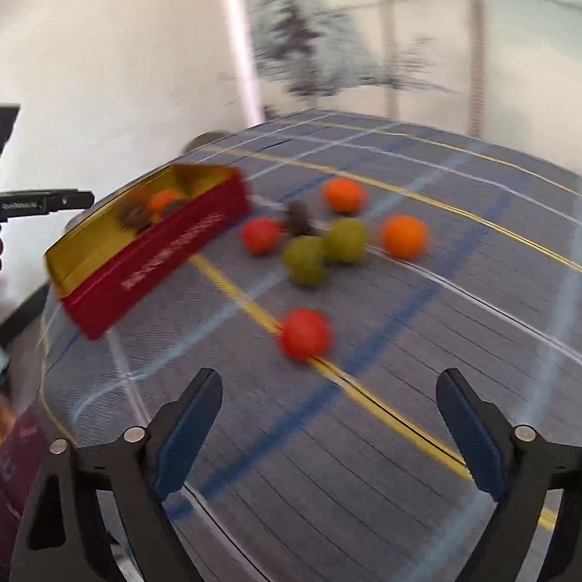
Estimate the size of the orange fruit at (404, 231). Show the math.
Real span ≈ 3.6 cm
Endpoints: (402, 260), (406, 215)
Apparent span = √((406 − 402)² + (260 − 215)²) = 45 px
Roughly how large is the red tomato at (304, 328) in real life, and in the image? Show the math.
Real span ≈ 3.0 cm
Endpoints: (304, 308), (304, 360)
Apparent span = 360 − 308 = 52 px
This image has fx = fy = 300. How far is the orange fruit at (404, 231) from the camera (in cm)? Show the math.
Distance = focal length × real span ÷ apparent span = 300 × 3.6 ÷ 45 = 24.0 cm
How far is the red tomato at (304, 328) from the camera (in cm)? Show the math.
Distance = focal length × real span ÷ apparent span = 300 × 3.0 ÷ 52 = 17.3 cm
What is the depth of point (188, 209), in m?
0.258
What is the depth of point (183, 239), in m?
0.266
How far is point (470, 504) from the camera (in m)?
0.107
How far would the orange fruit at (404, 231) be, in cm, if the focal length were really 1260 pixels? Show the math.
Distance = focal length × real span ÷ apparent span = 1260 × 3.6 ÷ 45 = 100.8 cm
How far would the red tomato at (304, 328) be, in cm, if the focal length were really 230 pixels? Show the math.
Distance = focal length × real span ÷ apparent span = 230 × 3.0 ÷ 52 = 13.3 cm
